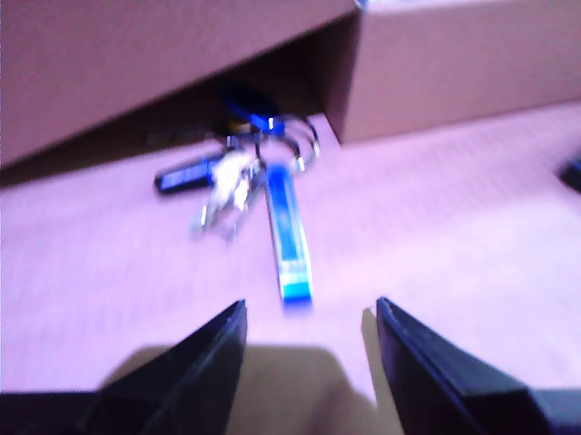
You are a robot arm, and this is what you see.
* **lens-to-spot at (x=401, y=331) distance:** 4.2 in.
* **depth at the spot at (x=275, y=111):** 8.5 in.
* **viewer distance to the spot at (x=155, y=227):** 6.9 in.
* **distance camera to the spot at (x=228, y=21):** 5.9 in.
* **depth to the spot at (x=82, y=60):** 5.7 in.
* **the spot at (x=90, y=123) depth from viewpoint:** 6.5 in.
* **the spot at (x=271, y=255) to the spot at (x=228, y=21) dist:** 3.5 in.
